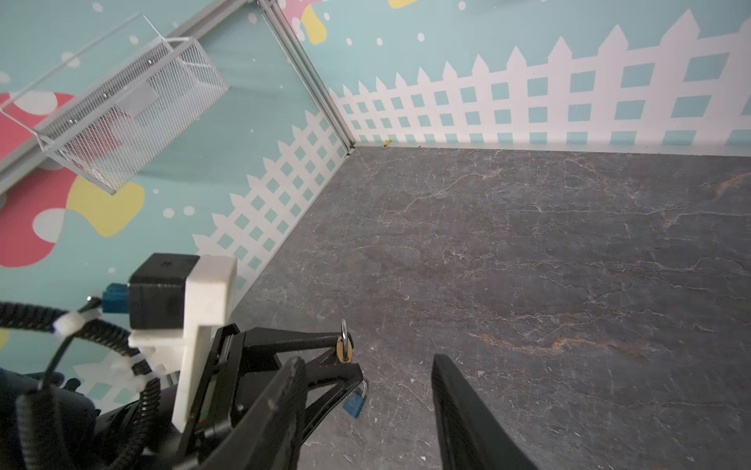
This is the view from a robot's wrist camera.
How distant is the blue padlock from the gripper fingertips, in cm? about 32.4 cm
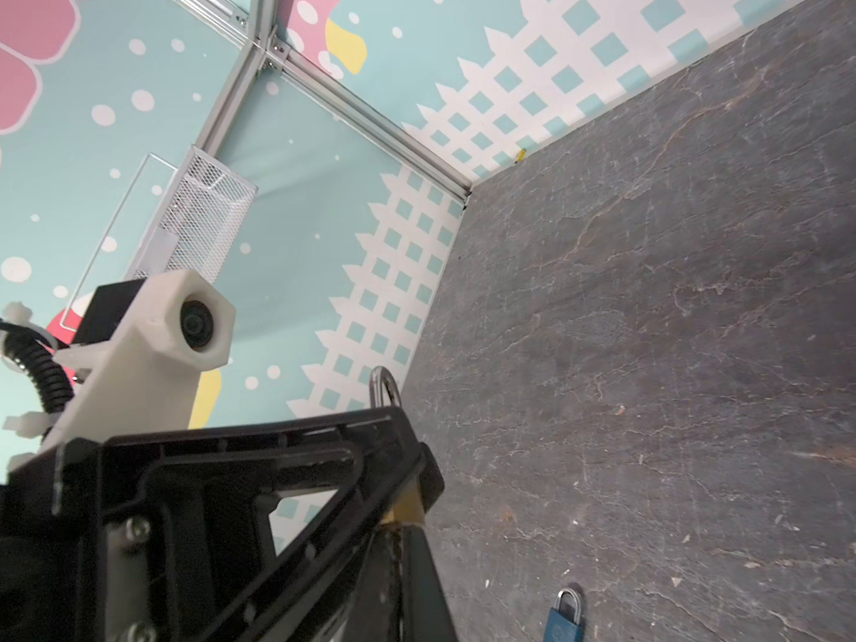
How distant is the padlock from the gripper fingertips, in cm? about 26.6 cm
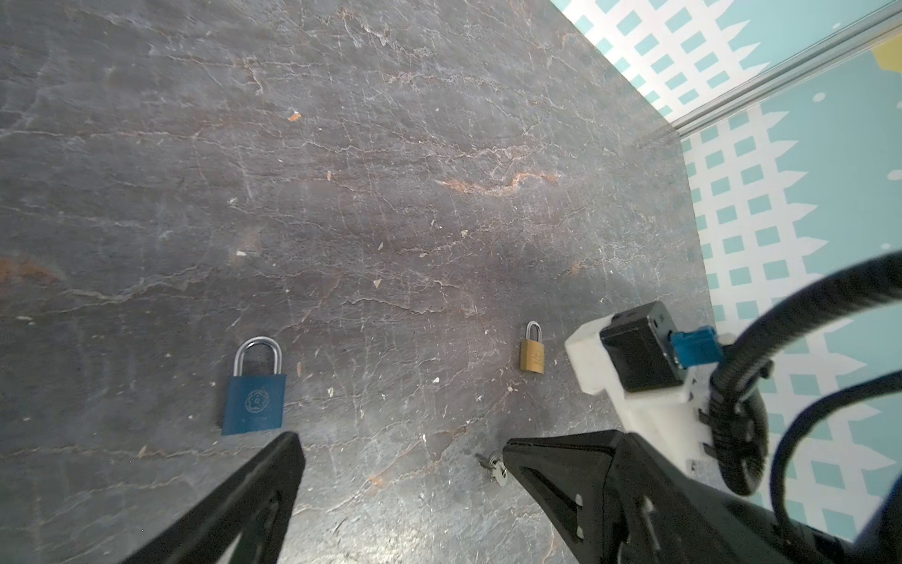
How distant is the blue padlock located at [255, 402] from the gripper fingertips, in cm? about 11.4 cm
